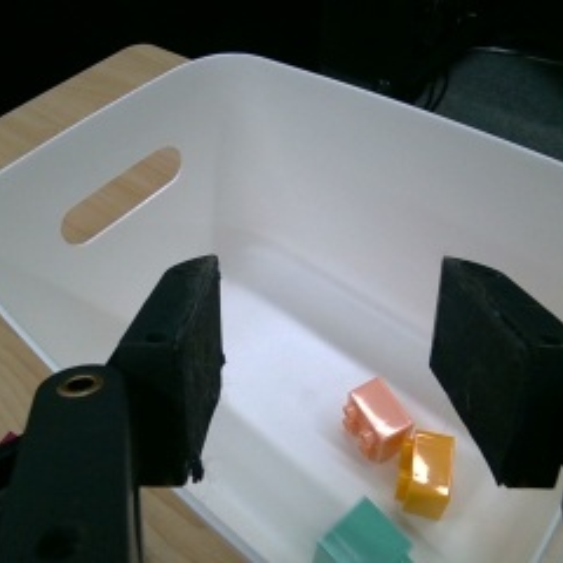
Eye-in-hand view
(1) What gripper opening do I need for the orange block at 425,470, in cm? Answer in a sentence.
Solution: Side to side, the width of the orange block at 425,470 is about 2.3 cm.
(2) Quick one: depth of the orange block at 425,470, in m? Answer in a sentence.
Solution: The distance between the lens and the orange block at 425,470 is 0.235 m.
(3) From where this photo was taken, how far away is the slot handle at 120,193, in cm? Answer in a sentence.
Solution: In camera coordinates, the slot handle at 120,193 has a depth of 44.5 cm.
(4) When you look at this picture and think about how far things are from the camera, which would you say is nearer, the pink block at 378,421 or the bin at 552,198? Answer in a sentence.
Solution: Of the bin at 552,198 and the pink block at 378,421, the one nearer the lens is the bin.
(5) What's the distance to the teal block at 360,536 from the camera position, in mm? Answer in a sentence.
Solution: The distance between the lens and the teal block at 360,536 is 224 mm.
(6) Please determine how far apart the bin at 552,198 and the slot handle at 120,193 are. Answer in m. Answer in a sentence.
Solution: In the real scene, the bin at 552,198 and the slot handle at 120,193 are separated by 0.350 m, point to point.
